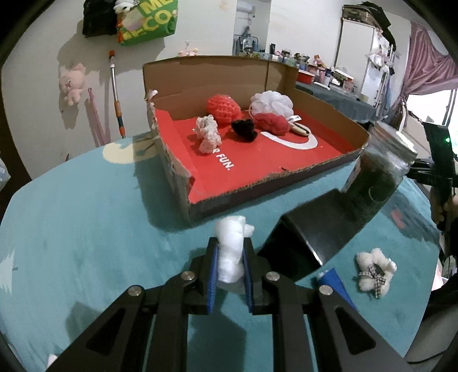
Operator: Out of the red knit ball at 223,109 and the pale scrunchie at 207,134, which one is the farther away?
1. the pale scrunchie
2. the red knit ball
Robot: 2. the red knit ball
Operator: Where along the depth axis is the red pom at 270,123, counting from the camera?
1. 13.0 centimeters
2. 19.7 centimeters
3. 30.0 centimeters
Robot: 3. 30.0 centimeters
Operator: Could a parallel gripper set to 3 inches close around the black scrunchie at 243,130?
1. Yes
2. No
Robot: 1. Yes
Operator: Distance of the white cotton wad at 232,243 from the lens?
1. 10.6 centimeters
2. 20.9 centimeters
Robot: 1. 10.6 centimeters
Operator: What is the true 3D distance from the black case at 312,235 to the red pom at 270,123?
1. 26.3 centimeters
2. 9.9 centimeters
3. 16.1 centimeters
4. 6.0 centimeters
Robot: 1. 26.3 centimeters
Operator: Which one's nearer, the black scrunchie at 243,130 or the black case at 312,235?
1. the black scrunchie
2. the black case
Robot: 2. the black case
